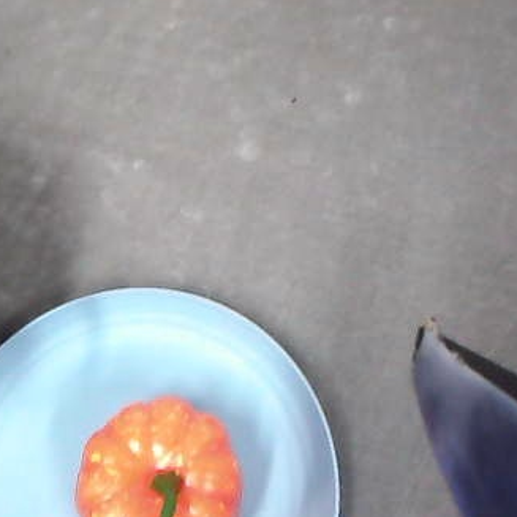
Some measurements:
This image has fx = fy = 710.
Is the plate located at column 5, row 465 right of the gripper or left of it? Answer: left
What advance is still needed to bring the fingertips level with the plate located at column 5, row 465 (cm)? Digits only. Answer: 18.4
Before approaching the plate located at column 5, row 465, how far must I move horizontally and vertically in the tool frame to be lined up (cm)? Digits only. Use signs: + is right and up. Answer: [-8.4, -18.8]
